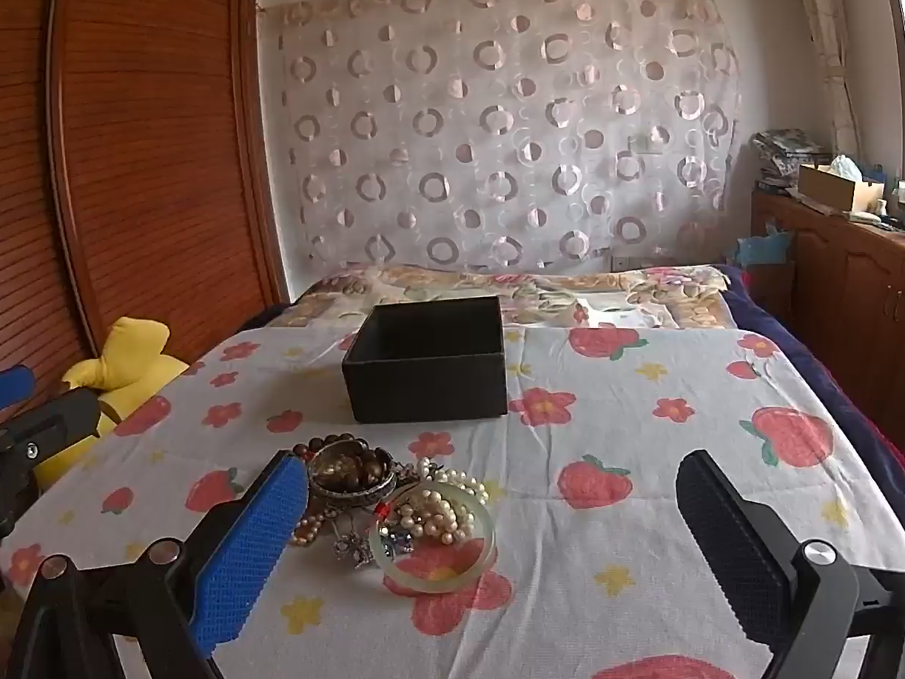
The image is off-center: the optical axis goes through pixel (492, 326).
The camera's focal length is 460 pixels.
Query: Express the location of the yellow plush toy relative to the camera as a 3D vector in centimeters, with the axes being x forward, y left, z up.
Result: (59.7, 61.7, -6.8)
